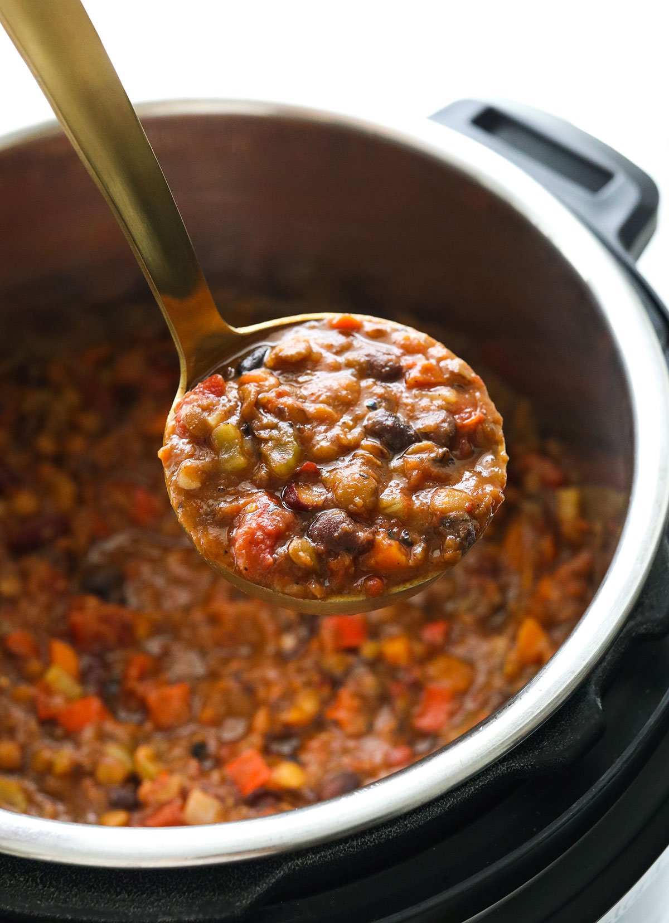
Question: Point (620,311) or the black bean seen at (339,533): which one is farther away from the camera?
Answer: Point (620,311) sits farther back.

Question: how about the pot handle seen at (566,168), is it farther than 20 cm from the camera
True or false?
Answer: true

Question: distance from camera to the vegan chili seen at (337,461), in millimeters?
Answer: Maybe 333 mm.

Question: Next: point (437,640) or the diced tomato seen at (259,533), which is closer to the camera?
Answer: I'd say the diced tomato seen at (259,533).

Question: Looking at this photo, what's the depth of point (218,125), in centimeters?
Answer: 42.7 cm, roughly.

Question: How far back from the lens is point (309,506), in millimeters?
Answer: 323 mm or so.

